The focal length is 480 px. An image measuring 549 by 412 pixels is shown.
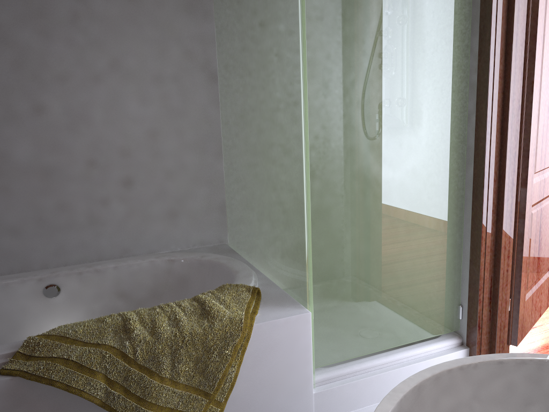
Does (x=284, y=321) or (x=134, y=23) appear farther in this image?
(x=134, y=23)

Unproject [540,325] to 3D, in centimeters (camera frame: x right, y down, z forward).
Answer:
(140, 63, 250)

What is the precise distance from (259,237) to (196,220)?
54cm

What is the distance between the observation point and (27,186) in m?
2.23

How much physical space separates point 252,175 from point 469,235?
966 millimetres

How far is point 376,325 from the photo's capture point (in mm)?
1914

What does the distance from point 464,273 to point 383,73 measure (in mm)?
929

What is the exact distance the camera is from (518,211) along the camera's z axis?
1.94m

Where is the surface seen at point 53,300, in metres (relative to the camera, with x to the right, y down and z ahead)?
(-1.01, 0.43, 2.17)

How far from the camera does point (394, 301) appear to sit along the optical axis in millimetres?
1931

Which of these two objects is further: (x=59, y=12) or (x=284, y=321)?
(x=59, y=12)

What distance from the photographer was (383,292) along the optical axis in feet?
6.23

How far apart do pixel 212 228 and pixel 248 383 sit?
1.11 meters

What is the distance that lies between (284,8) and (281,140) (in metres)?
0.47

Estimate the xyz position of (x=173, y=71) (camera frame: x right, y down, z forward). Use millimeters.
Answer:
(-510, -678, 2399)

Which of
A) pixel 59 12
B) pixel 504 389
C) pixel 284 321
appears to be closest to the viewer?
pixel 504 389

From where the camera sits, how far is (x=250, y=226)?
2.27 metres

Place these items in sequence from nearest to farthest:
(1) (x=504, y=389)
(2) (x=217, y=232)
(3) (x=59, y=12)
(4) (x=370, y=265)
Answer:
(1) (x=504, y=389)
(4) (x=370, y=265)
(3) (x=59, y=12)
(2) (x=217, y=232)

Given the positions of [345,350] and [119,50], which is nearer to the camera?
[345,350]

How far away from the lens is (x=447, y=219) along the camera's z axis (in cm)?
197

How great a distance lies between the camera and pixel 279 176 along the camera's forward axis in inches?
73.7

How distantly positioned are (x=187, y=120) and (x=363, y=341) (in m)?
1.39

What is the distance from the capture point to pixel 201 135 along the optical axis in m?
2.51
